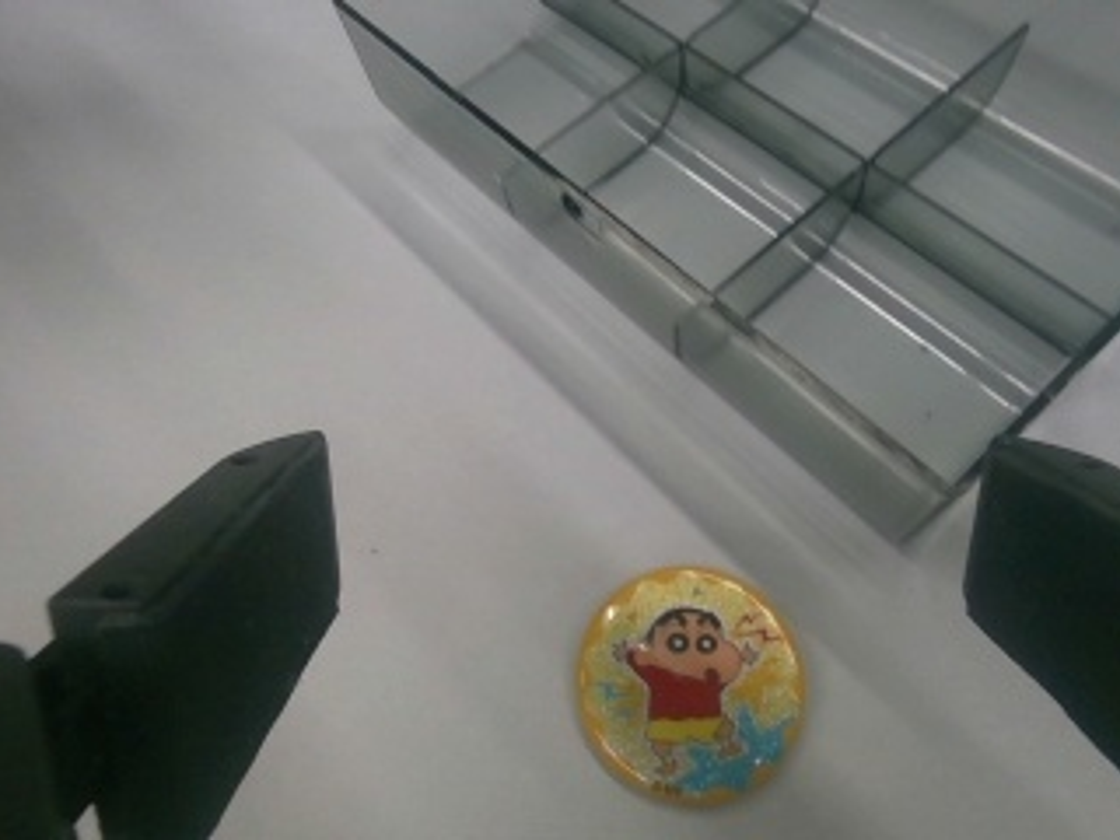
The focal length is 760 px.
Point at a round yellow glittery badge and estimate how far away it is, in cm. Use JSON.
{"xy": [687, 663], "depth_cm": 14.5}
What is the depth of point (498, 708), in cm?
15.5
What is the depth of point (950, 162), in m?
0.20
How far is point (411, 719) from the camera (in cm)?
15.6
